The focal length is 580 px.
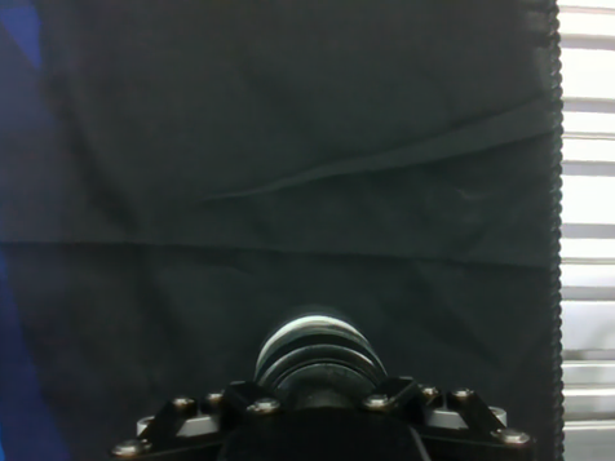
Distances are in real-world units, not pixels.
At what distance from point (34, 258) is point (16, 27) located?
13.0 centimetres

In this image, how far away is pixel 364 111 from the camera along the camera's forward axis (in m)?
0.348

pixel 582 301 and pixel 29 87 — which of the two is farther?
pixel 582 301

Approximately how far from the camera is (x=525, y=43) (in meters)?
0.353

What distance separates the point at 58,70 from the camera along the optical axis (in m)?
0.337

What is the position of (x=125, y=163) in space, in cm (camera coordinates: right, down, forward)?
(-10.4, -3.9, 34.0)

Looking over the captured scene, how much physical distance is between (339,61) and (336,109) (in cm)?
2.8

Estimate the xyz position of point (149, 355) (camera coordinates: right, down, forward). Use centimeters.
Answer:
(-9.1, 7.2, 34.3)

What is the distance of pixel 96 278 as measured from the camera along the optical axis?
0.340 metres

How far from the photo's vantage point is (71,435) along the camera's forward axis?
341 millimetres

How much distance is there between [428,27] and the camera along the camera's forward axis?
0.350 m

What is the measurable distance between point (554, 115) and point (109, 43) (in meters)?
0.269

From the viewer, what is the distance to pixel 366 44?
34.8 cm

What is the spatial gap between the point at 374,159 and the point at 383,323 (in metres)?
0.099

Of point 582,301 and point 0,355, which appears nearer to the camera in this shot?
point 0,355

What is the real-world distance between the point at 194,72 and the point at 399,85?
4.79 inches

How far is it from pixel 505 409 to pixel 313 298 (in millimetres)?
138

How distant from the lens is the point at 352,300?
350 mm

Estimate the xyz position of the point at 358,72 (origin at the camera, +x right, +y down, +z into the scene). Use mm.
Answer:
(31, -94, 348)

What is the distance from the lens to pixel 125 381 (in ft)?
1.124
